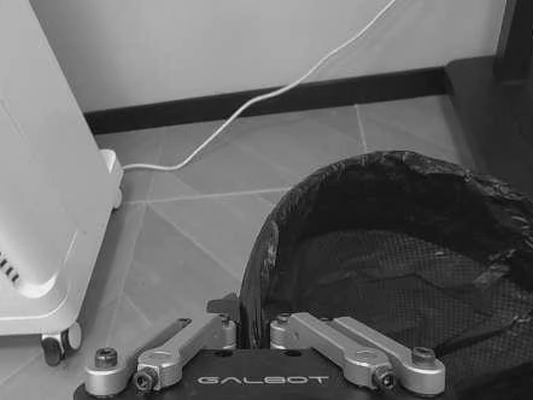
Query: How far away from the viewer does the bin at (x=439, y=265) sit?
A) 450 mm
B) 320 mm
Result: B)
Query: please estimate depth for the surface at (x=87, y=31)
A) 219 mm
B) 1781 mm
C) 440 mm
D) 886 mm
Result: D)
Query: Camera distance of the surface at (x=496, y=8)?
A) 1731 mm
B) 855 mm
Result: B)
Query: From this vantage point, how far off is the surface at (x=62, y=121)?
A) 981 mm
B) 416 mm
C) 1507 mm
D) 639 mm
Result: D)
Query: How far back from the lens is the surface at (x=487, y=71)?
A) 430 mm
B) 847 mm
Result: B)
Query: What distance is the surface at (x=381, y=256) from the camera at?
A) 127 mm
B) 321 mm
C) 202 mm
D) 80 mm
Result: B)
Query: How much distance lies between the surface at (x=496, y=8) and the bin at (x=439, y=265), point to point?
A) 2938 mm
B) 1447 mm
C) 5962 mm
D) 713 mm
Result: D)
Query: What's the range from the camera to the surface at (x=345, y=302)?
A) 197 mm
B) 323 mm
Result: B)
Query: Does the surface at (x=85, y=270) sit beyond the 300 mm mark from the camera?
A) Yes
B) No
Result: A)
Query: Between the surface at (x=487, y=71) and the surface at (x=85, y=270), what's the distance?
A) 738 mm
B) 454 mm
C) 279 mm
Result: A)
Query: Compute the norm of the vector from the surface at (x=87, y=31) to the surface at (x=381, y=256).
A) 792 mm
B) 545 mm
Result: A)
